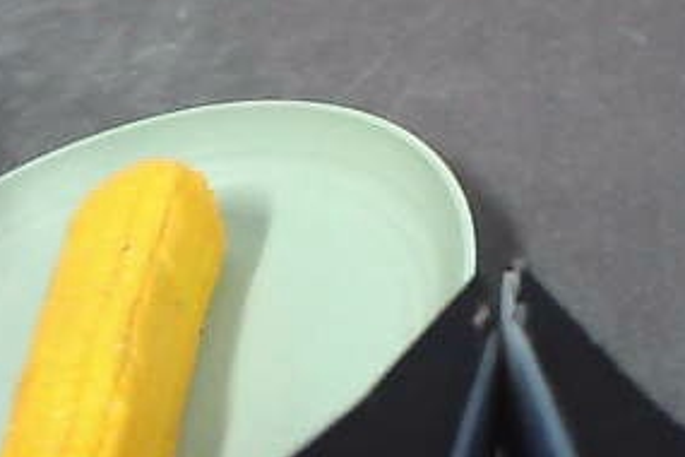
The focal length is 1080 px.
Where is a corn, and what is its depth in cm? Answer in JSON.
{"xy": [94, 419], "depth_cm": 24.7}
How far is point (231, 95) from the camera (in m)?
0.432
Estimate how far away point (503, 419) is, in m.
0.115
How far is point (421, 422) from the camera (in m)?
0.092
